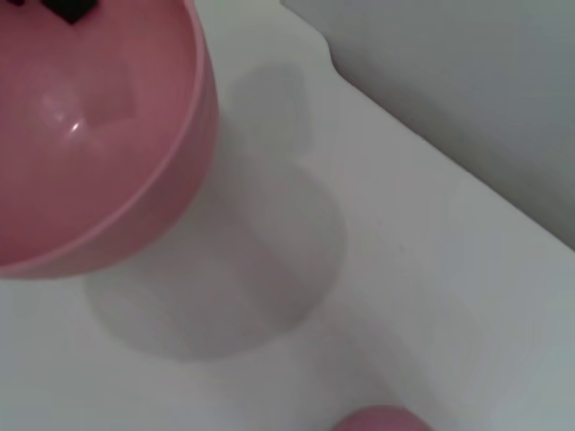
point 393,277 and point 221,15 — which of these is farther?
point 221,15

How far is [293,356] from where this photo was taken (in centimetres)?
31.4

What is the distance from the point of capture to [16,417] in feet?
0.96

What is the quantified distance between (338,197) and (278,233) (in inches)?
2.04

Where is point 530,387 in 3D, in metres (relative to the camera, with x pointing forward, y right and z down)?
(0.302, 0.130, 0.094)

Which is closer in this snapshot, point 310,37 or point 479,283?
point 479,283

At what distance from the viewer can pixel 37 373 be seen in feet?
1.01

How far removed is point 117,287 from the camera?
0.34 meters

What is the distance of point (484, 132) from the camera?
0.39 m

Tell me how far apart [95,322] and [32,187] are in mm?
87

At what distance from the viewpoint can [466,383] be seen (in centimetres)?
30.4

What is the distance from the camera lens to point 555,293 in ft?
1.10

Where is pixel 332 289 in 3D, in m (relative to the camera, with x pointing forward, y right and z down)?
(0.340, 0.025, 0.046)

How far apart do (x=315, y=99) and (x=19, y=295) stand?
0.26 metres

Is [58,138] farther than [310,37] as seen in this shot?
No

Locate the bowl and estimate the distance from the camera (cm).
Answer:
(90,136), 33.8 cm

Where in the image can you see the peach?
(377, 419)

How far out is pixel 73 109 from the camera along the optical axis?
0.34m

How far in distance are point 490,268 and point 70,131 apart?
27.5cm
